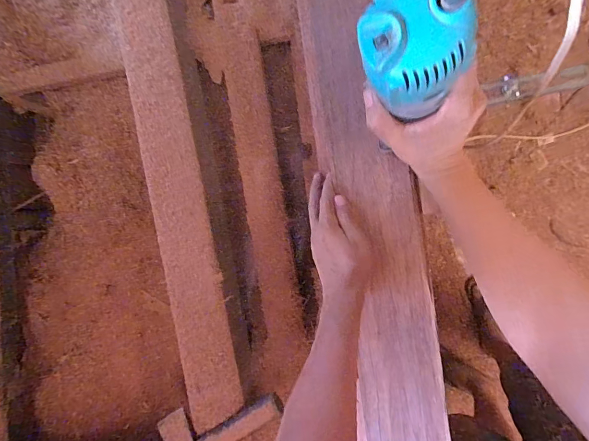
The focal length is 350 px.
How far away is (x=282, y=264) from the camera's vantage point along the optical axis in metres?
0.68

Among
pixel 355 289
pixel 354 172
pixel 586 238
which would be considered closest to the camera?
pixel 355 289

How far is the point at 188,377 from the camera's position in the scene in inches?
26.16

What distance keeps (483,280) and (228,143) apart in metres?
0.50

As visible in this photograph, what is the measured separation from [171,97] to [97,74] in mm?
377

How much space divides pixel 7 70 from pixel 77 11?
243 millimetres

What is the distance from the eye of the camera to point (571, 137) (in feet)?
3.75

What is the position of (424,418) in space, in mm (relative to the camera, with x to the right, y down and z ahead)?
(163, 249, 434)

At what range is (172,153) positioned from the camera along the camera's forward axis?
2.128 feet

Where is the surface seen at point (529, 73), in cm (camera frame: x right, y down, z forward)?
(81.7, -51.4, 119.8)

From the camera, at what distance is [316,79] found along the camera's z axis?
0.47 m

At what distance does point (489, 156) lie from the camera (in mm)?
1193

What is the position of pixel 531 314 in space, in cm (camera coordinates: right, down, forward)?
(21.4, 8.5, 31.1)

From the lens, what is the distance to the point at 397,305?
436 millimetres

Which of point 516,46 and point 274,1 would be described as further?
point 516,46

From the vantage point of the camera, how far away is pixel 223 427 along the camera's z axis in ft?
2.11

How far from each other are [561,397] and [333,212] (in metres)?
0.28

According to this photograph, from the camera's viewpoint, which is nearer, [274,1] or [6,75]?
[274,1]

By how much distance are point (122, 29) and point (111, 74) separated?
22.2cm

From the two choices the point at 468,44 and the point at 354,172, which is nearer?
the point at 468,44

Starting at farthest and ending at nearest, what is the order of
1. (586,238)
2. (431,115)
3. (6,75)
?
(586,238) > (6,75) > (431,115)

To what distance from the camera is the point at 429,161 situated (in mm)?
354

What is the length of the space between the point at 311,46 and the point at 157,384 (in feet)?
3.07
